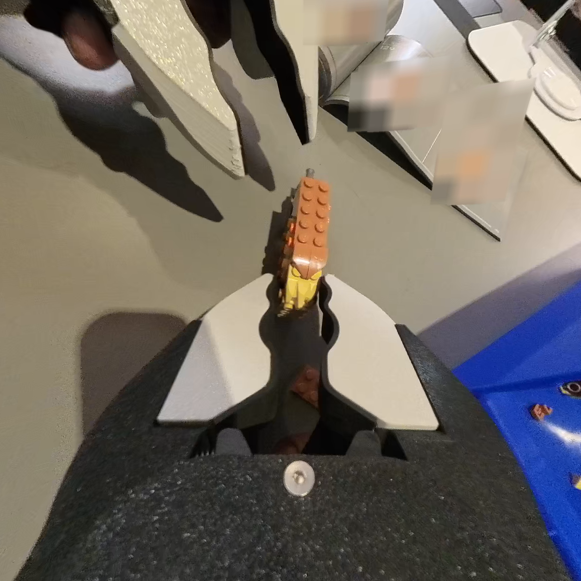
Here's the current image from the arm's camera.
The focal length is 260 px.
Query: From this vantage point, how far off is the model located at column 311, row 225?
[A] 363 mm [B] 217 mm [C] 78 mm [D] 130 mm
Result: D
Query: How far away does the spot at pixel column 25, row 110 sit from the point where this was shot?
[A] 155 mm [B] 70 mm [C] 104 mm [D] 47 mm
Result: A
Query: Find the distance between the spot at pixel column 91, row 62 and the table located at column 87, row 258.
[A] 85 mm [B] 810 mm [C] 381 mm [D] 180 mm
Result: A
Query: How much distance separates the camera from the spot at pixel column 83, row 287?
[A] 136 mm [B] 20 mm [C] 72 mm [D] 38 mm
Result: A
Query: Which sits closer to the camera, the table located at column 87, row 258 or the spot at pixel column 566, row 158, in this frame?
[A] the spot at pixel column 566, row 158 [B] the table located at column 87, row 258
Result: B
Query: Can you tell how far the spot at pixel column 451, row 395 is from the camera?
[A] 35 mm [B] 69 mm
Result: B
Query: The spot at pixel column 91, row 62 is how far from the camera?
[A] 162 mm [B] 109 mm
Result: B
